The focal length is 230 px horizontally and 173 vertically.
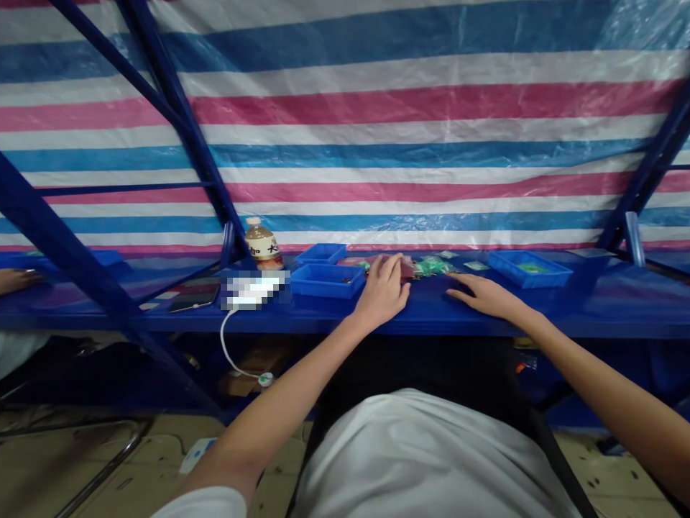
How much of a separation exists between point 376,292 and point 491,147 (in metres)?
0.573

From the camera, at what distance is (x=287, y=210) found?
0.767 m

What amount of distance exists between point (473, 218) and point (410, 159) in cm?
30.4

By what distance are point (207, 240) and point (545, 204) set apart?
3.570 ft

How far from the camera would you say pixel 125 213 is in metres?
0.894

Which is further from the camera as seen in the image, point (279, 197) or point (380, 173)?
point (279, 197)

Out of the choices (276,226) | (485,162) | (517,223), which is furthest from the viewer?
(276,226)

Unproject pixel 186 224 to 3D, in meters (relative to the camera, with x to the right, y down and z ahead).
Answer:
(-0.520, -0.153, 0.856)

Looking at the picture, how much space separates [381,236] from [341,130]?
39.6 centimetres

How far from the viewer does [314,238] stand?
30.90 inches

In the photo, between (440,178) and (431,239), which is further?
(431,239)

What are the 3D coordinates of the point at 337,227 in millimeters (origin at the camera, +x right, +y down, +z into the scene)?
(-21, -142, 792)

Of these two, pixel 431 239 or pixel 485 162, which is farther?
pixel 431 239

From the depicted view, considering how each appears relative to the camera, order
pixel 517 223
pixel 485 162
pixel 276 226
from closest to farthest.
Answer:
pixel 485 162 < pixel 517 223 < pixel 276 226

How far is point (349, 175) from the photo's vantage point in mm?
688

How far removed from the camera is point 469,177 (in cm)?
59.2

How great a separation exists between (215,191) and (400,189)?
538 mm

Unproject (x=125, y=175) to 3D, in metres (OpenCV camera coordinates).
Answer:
(-0.647, -0.332, 0.796)

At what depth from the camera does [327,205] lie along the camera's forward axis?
746 millimetres

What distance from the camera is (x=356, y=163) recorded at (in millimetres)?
656

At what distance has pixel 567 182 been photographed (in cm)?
53.7

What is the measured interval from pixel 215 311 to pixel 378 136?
655 millimetres

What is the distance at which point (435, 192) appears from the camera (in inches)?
25.66
